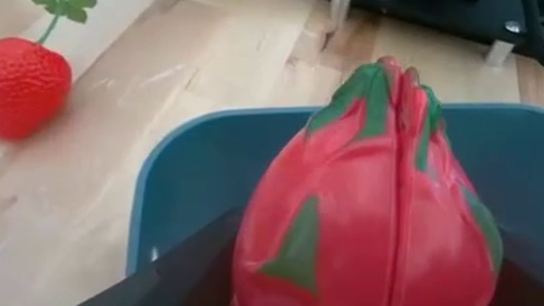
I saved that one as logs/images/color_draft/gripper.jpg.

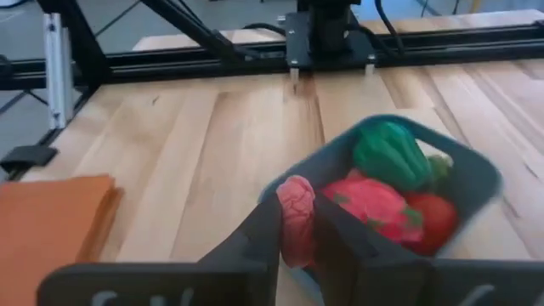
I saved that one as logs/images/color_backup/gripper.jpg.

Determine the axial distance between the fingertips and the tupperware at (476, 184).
78 mm

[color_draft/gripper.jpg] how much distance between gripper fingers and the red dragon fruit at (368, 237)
43 mm

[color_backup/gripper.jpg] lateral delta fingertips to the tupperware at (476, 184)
135 mm to the right

